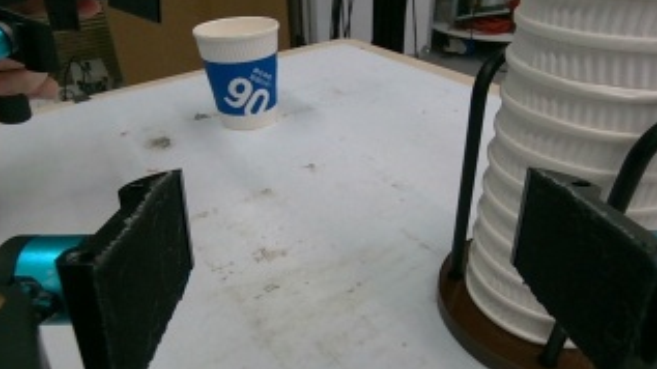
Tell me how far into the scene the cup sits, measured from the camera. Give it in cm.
39.0 centimetres

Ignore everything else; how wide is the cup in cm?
6.3 centimetres

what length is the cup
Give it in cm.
11.6 centimetres

